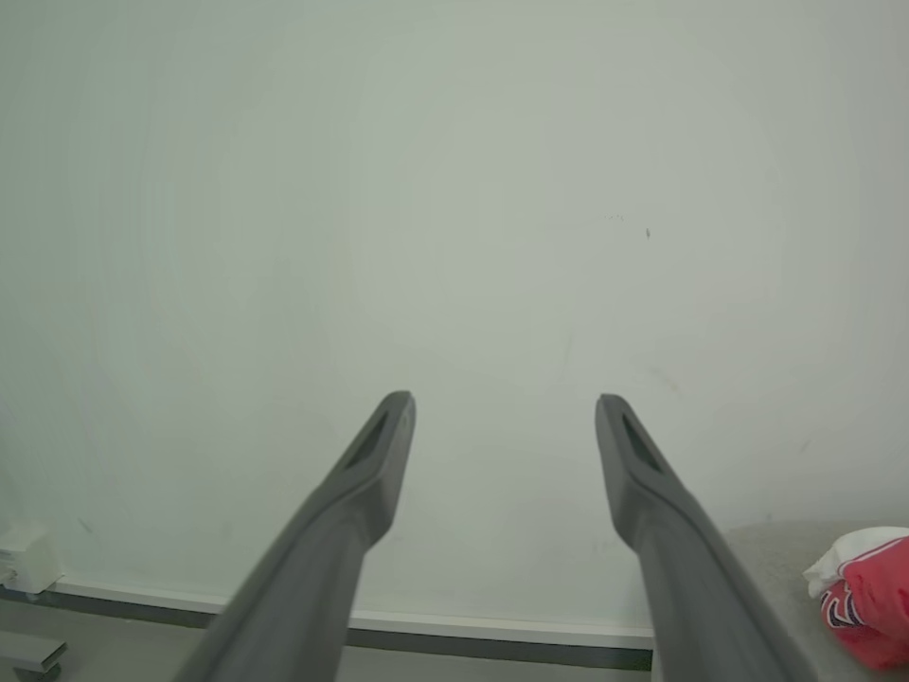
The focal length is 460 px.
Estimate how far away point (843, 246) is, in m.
0.453
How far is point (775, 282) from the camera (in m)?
0.473
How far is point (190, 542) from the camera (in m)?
0.711
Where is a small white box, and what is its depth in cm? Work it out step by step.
Position in the image: (23, 555)
Opposite edges: (12, 529), (39, 592)
Span in the image = sqrt((39 - 12)^2 + (592 - 529)^2) = 69 px
Physical span ≈ 11.8 cm
Distance = focal length * physical span / span in the image = 460 * 11.8 / 69 = 78.7 cm
